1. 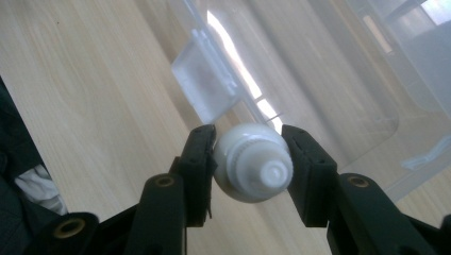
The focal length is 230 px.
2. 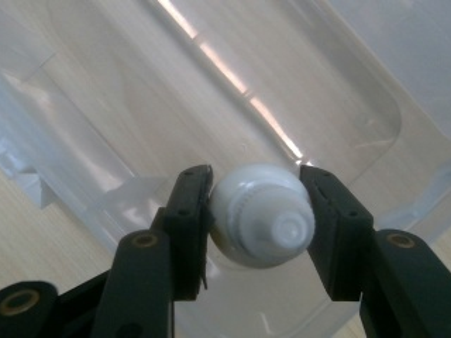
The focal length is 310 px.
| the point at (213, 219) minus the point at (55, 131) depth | -13.1 centimetres. |
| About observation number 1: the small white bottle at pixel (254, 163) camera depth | 7.4 centimetres. |
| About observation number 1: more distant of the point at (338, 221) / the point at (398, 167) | The point at (398, 167). |
